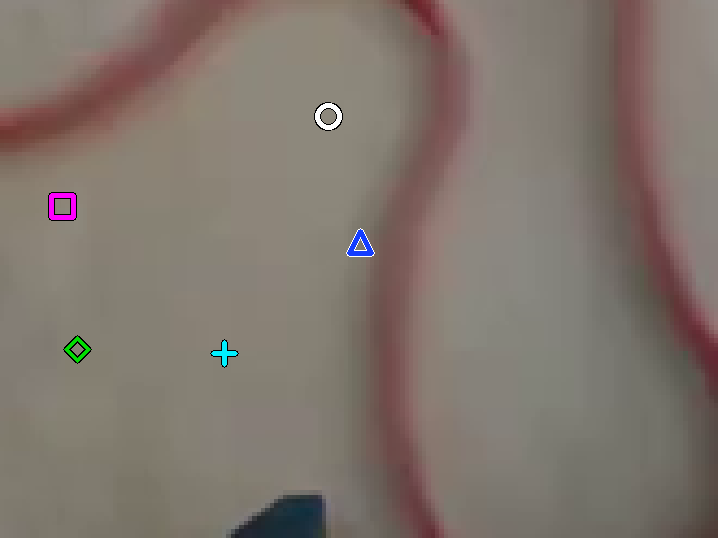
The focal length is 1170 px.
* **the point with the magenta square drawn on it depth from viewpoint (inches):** 4.7
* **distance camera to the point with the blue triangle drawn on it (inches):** 4.5
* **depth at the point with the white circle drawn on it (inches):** 4.6
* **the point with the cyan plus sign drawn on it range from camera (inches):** 4.4
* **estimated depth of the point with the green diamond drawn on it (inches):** 4.5
